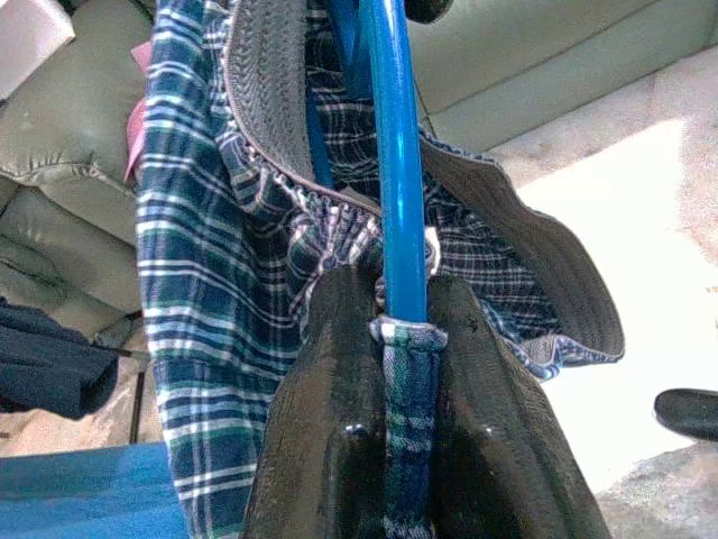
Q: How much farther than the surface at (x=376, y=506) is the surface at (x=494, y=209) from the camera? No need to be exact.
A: 13 cm
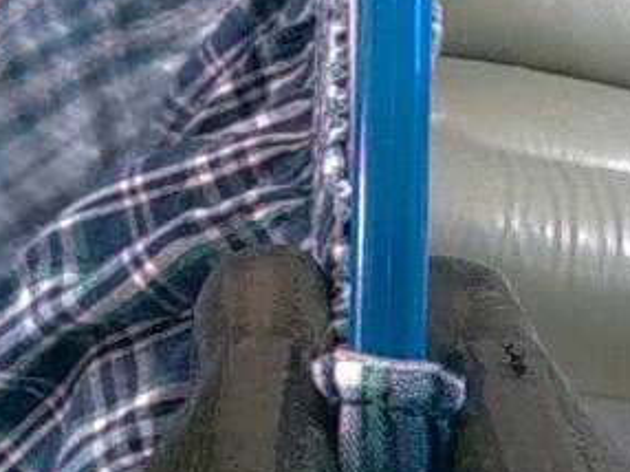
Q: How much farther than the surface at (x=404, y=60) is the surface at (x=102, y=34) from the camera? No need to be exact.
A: 10 cm
